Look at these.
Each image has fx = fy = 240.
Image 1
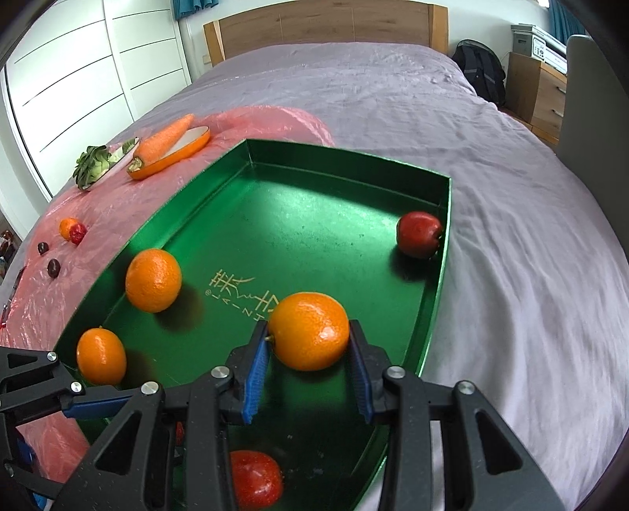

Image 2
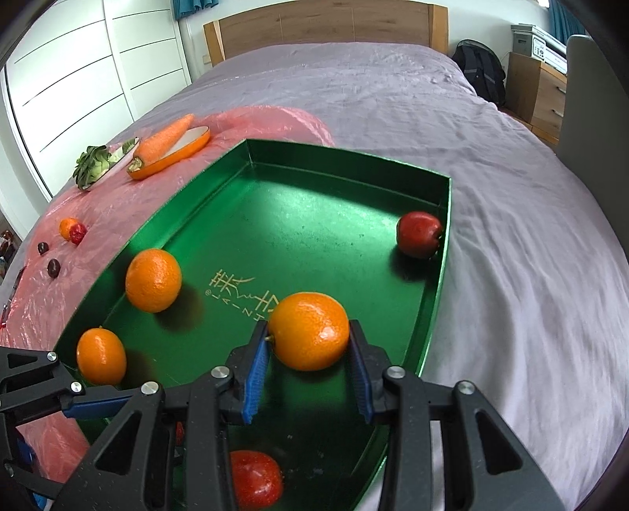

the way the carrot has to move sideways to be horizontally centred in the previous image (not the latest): right.
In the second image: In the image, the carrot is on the left.
